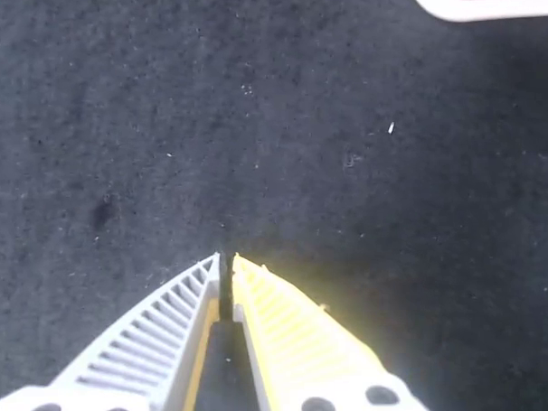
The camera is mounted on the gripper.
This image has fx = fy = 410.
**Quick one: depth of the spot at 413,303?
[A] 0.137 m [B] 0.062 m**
A

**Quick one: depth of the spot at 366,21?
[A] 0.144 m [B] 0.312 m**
A

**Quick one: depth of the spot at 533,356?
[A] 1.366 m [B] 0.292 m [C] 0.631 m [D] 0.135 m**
D

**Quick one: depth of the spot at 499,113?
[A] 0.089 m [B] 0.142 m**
B

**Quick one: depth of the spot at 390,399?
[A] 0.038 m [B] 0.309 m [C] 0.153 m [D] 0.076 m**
D

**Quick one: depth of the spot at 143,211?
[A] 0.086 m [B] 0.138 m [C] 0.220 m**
B

